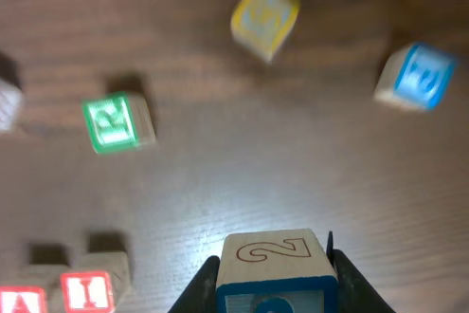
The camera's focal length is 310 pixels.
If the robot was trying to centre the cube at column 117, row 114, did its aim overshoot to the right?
Yes

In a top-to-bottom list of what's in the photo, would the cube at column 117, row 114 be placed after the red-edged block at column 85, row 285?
No

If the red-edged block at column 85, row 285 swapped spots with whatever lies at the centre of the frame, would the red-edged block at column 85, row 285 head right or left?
Right

